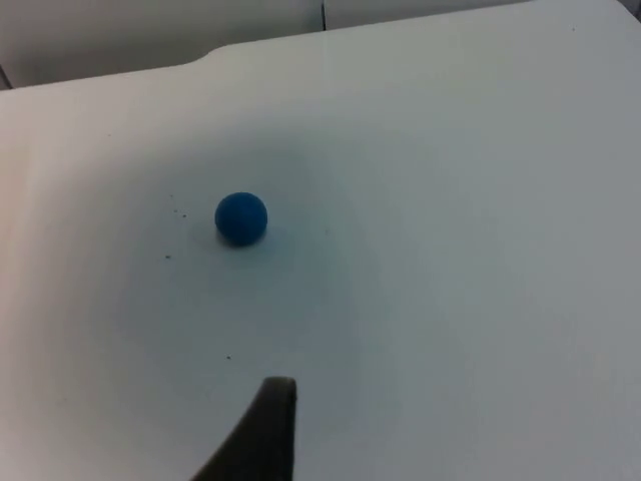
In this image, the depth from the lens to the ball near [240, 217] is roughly 49.5 centimetres.
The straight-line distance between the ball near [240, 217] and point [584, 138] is 33.0 centimetres.
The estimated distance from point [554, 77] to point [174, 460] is 52.2 centimetres.
